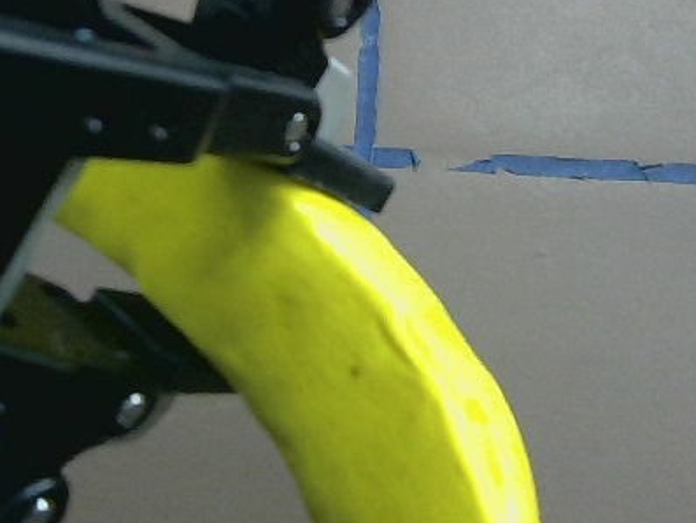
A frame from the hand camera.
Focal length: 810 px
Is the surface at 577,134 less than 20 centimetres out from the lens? no
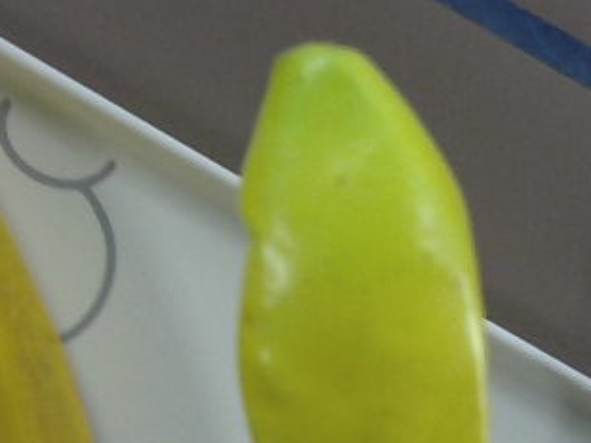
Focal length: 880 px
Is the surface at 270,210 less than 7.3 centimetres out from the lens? no
